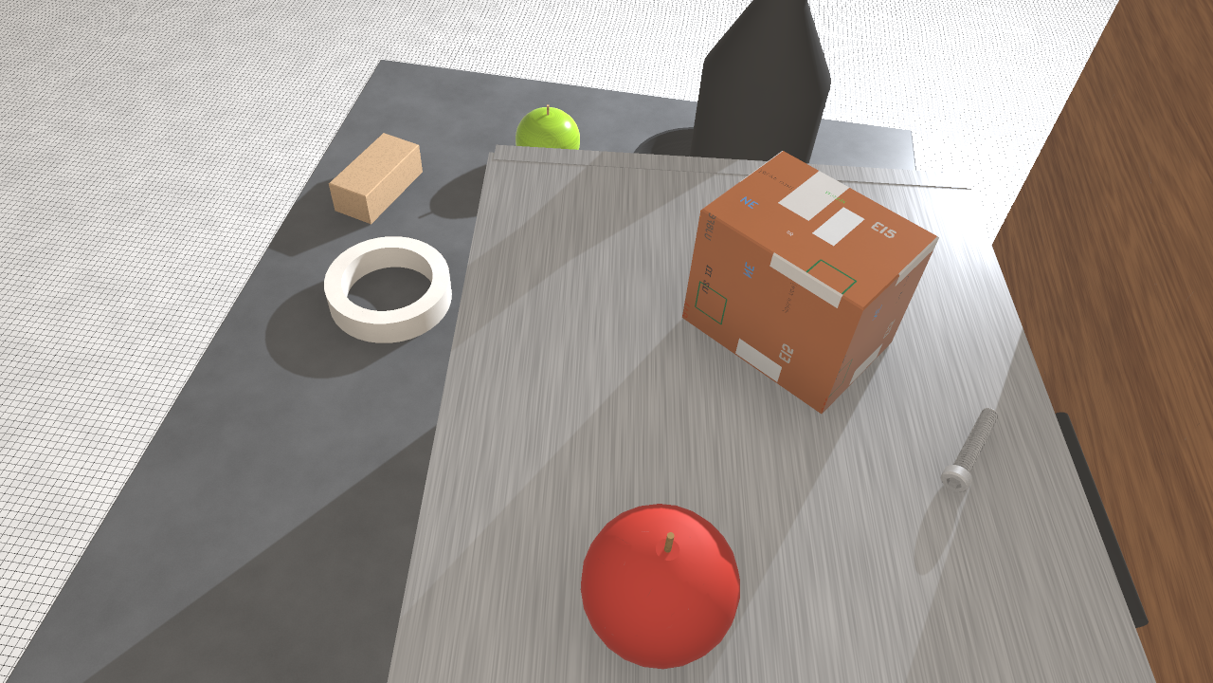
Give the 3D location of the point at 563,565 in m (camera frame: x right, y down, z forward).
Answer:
(-0.018, 0.093, 0.362)

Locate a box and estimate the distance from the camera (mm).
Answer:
(803, 277), 378 mm

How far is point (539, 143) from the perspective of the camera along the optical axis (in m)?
0.842

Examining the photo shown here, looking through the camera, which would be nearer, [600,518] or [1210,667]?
[600,518]

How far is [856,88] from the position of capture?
7.254ft

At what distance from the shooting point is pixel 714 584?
0.307 m

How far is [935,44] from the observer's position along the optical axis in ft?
7.787

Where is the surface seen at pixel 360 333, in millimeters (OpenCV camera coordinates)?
(-203, -7, 722)

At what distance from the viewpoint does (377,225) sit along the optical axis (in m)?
0.821

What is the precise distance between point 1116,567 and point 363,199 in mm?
646

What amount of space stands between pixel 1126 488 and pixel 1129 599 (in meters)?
0.317

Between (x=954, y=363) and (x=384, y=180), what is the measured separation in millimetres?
556

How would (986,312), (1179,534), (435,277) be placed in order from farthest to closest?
(435,277), (1179,534), (986,312)

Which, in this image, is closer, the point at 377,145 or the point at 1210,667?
the point at 1210,667

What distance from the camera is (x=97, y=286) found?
5.384 ft

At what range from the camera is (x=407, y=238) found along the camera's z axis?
776 millimetres

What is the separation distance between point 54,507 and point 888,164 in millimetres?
1294

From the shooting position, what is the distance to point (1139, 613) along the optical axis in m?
0.421
